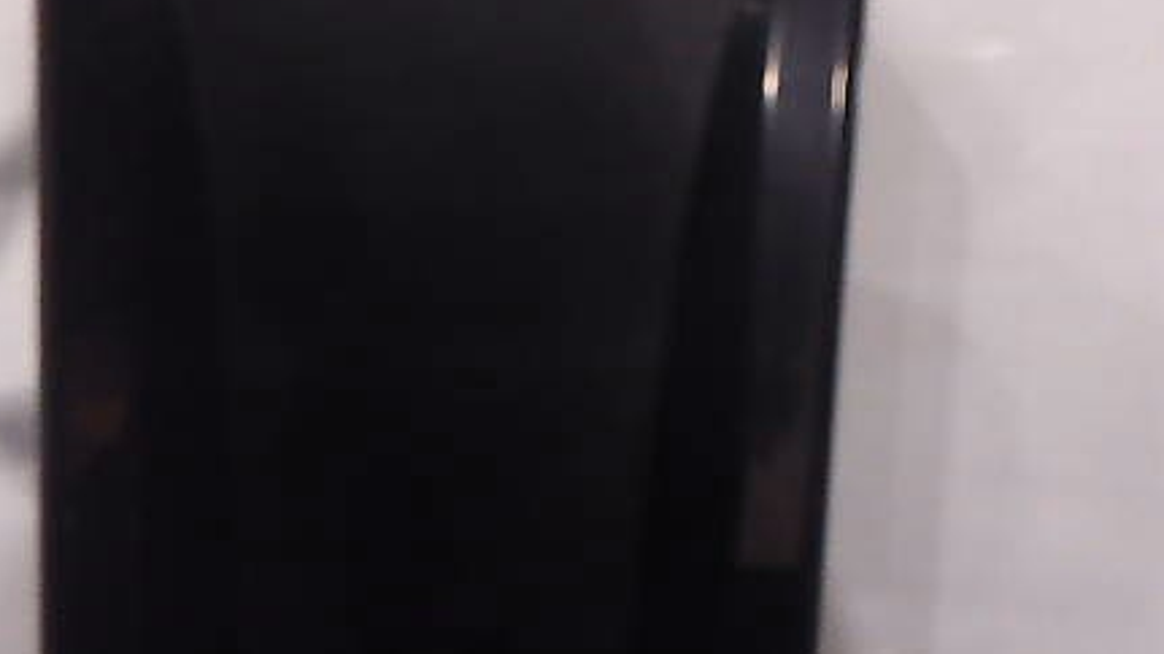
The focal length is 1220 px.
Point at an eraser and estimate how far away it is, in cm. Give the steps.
Location: (449, 363)
Edges: (41, 337), (835, 337)
Size in pixels = 835 − 41 = 794 px
True size ≈ 4.4 cm
Depth = focal length × true size ÷ size in pixels = 1220 × 4.4 ÷ 794 = 6.8 cm
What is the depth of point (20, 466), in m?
0.13
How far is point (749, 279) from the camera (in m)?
0.07
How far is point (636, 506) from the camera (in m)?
0.07
